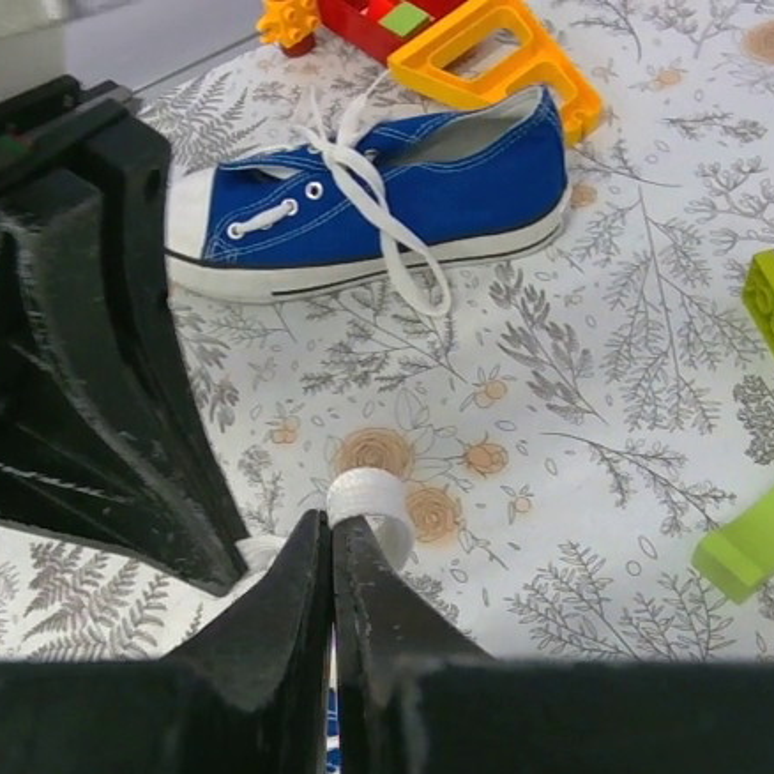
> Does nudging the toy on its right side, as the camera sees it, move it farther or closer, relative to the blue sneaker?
closer
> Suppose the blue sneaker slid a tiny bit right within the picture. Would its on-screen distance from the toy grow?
no
